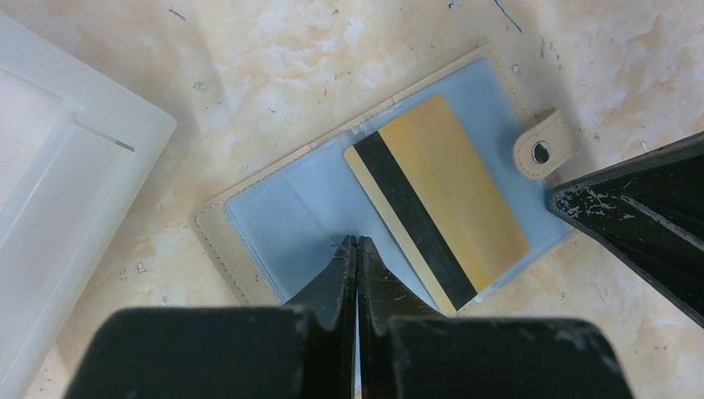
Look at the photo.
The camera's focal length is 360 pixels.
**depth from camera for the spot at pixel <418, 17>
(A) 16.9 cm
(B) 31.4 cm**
A

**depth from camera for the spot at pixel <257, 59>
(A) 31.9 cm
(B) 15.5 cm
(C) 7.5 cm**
B

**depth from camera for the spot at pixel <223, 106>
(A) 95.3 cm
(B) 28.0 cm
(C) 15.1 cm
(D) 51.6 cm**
C

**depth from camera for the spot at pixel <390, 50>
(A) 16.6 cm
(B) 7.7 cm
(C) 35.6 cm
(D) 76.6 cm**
A

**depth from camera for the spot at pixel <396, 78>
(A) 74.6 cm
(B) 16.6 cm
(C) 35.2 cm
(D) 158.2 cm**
B

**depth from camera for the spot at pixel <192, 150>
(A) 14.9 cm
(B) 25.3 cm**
A

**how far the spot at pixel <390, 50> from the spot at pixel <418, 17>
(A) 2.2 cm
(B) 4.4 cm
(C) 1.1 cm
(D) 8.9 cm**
A

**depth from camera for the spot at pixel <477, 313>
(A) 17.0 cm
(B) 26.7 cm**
A

